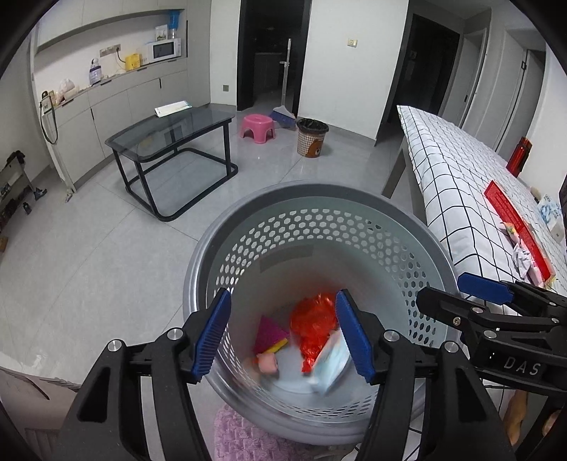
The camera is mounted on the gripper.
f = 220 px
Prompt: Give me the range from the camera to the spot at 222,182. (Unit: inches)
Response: ~54.7in

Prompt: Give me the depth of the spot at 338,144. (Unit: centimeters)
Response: ~195.2cm

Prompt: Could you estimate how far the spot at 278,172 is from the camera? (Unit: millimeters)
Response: ~1525mm

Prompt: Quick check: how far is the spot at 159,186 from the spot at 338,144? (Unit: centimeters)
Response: ~164.6cm

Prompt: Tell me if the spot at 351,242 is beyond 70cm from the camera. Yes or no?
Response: no

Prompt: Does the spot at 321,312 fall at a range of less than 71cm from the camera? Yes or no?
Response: yes

